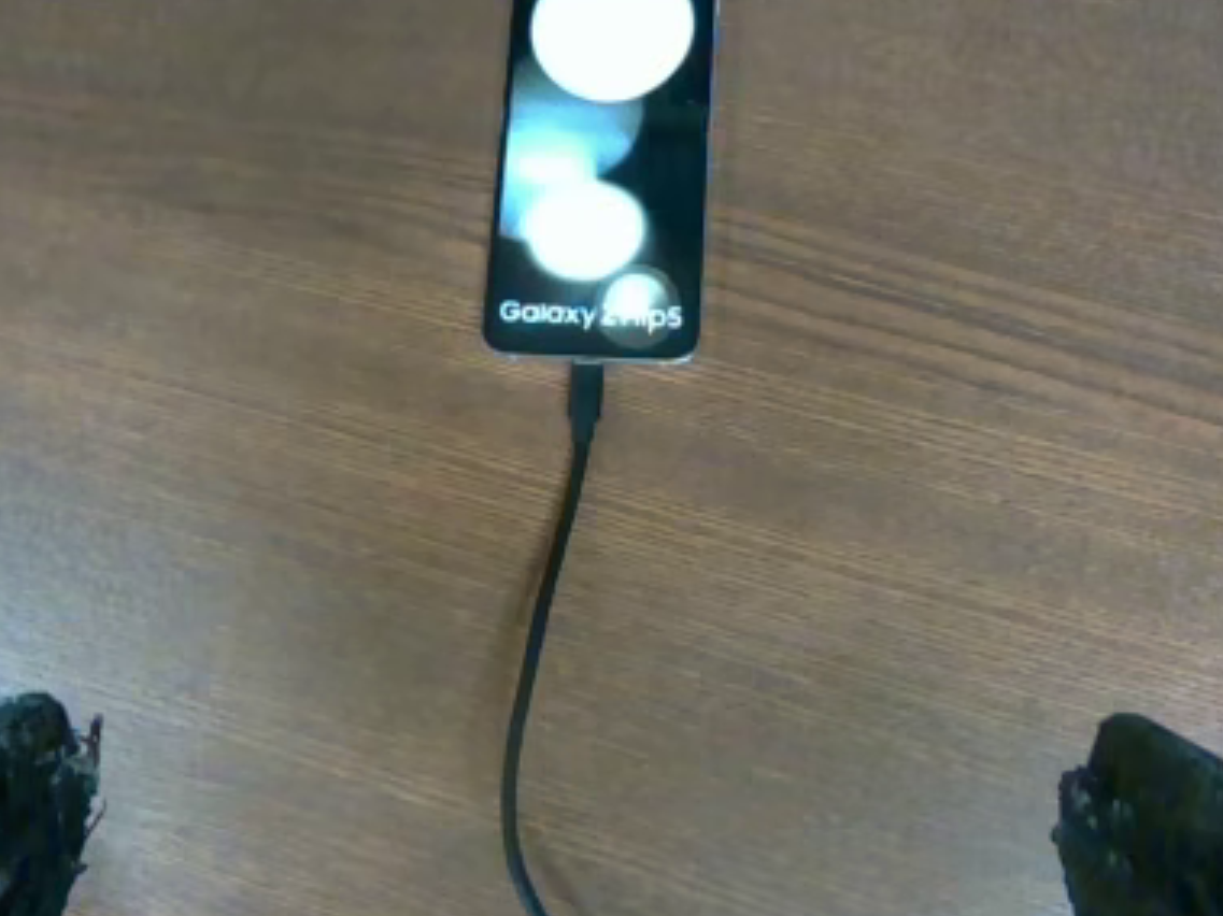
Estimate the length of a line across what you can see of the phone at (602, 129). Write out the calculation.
Physical size ~ 7.0 cm
Opposite edges: (503, 122), (709, 137)
Size in pixels = sqrt((709 - 503)**2 + (137 - 122)**2) = 207 px
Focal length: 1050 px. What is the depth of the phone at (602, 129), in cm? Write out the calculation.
Depth = focal length * physical size / size in pixels = 1050 * 7.0 / 207 = 35.5 cm
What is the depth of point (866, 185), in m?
0.348
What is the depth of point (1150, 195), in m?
0.338
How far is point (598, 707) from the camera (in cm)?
32.0
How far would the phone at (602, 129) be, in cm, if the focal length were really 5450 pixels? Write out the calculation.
Depth = focal length * physical size / size in pixels = 5450 * 7.0 / 207 = 184.3 cm
